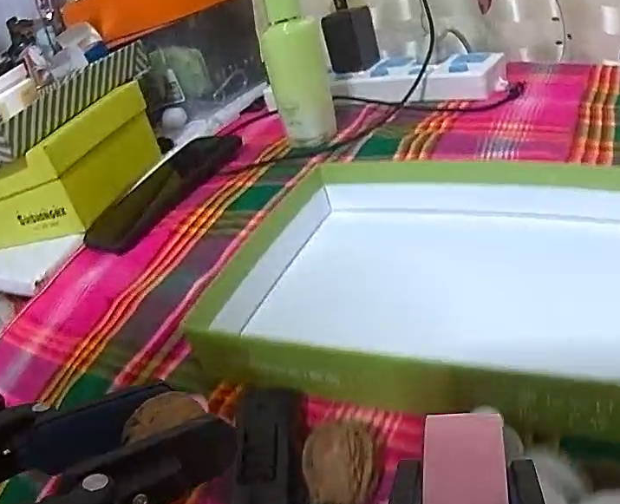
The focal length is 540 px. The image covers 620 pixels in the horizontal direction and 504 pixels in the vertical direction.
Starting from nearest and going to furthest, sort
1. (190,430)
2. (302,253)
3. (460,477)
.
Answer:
(460,477)
(190,430)
(302,253)

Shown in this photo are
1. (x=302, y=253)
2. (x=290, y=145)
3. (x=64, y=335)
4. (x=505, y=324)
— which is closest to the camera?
(x=505, y=324)

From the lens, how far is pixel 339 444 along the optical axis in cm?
17.1

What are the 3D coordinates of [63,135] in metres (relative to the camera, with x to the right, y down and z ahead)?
(-0.238, -0.115, 0.463)

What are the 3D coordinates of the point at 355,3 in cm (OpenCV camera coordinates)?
(3.9, -32.1, 63.8)

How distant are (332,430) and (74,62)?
2.175 feet

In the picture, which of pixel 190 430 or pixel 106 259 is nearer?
pixel 190 430

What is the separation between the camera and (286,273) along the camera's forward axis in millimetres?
310

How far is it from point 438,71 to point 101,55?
0.442 m

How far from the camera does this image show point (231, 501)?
17.7cm

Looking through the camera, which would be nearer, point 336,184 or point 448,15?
point 336,184

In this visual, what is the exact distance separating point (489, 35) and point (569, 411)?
0.515 metres

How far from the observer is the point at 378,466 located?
17.7cm

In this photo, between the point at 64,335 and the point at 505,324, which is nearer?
the point at 505,324

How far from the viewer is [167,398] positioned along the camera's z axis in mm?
156

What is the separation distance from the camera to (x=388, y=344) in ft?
0.784

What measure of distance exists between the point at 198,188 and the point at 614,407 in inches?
15.33

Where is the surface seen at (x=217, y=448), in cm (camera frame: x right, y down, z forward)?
(-2.9, 5.5, 14.6)

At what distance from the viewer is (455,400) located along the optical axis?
183 mm

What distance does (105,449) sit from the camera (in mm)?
157

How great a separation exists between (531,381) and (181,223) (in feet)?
1.042

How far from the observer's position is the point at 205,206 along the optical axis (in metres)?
0.424

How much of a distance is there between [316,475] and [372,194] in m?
0.197
